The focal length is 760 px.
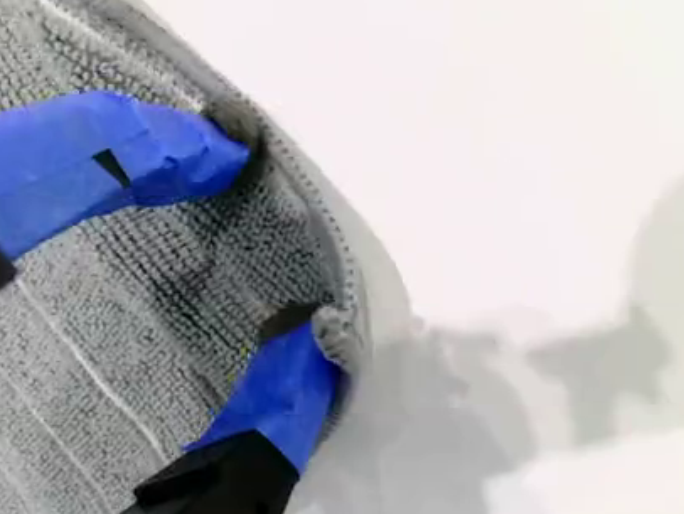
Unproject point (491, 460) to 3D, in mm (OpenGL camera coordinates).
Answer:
(30, -41, -150)

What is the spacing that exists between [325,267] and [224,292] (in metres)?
0.024

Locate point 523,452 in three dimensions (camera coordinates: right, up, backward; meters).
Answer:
(0.035, -0.038, -0.146)

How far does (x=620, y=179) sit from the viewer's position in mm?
120

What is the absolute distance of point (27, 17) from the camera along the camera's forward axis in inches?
5.89

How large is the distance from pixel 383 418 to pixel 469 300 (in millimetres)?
35

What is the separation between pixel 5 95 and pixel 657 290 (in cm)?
12.8

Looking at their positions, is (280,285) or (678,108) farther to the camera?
(280,285)

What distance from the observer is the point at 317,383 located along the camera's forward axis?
0.129 meters

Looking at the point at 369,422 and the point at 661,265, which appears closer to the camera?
the point at 661,265

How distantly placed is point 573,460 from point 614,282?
3.7cm

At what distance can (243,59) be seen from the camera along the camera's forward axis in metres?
0.145

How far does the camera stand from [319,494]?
175 millimetres

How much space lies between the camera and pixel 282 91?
144mm

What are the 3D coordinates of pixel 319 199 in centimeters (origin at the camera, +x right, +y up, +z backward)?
(-0.4, 1.1, -14.4)

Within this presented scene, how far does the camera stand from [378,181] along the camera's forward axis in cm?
14.1

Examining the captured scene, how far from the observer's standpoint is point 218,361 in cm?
16.1

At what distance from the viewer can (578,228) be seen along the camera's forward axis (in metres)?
0.126

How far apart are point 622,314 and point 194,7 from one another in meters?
0.097

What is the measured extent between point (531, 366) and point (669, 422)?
25 millimetres

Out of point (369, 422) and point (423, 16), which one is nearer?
point (423, 16)
